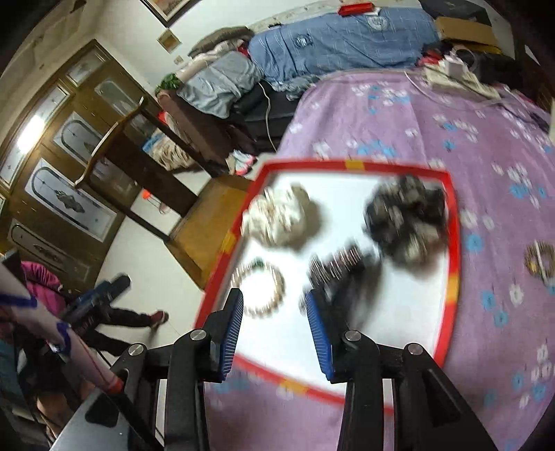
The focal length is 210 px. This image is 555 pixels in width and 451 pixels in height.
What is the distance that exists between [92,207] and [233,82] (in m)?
2.664

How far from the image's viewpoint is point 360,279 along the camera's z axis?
20.6 centimetres

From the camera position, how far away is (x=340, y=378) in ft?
0.207

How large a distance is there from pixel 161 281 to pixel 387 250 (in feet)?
5.785

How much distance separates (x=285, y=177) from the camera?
31.4cm

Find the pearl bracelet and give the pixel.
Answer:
(264, 291)

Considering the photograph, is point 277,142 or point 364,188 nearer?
point 364,188

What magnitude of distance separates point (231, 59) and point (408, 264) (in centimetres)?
183.4

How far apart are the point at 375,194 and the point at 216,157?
5.665 feet

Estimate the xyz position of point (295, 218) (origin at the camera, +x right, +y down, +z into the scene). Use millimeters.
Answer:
(23, -23, 232)

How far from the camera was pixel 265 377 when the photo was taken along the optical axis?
0.183m

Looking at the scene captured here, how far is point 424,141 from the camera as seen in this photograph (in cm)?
24.3

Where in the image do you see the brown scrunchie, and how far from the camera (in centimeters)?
(340,267), 17.3 centimeters

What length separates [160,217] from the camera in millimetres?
2063

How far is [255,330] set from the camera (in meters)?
0.228

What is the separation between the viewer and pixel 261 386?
0.200 metres

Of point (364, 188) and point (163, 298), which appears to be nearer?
point (364, 188)

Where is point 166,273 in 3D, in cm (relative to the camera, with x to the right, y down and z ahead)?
(-87.9, 27.8, 158.4)

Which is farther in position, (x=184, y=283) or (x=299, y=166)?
(x=184, y=283)
